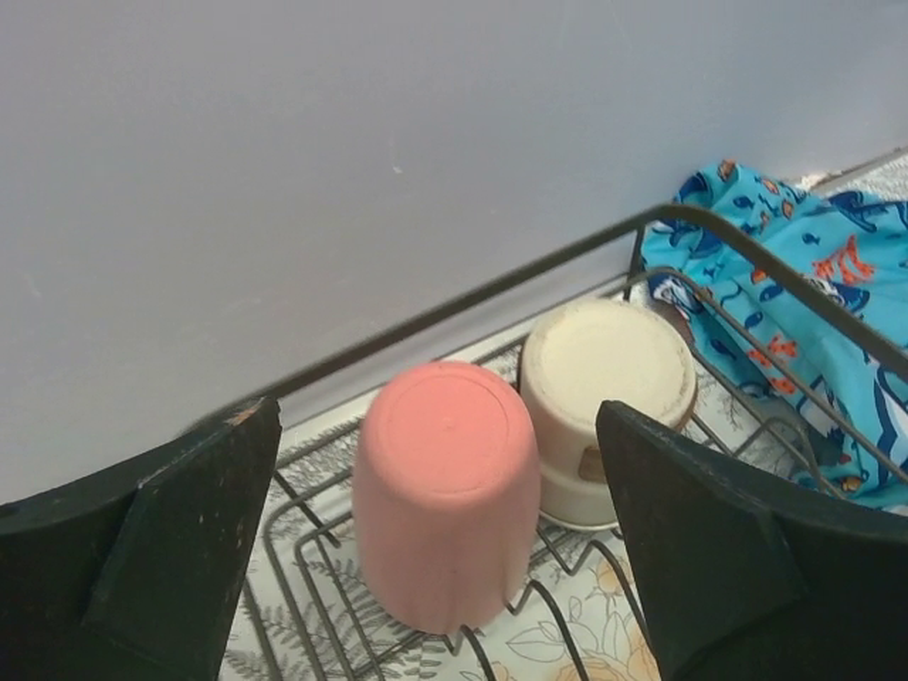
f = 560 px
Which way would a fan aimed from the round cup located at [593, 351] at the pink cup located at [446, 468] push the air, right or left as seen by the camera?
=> Left.
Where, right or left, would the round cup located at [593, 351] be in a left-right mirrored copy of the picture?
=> Left.
